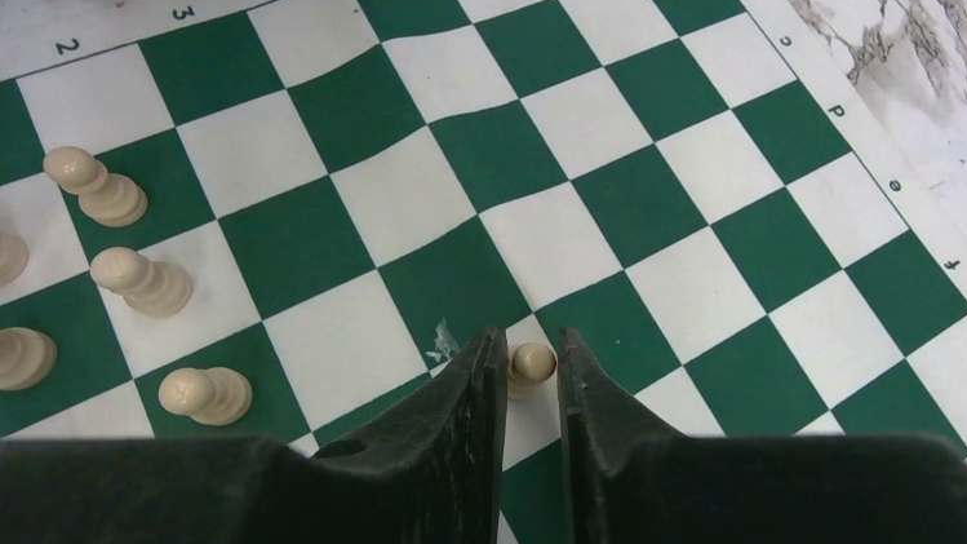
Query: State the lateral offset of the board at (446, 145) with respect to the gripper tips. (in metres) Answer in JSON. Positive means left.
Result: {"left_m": 0.030}
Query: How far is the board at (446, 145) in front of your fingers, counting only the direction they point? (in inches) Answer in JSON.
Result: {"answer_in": 2.9}
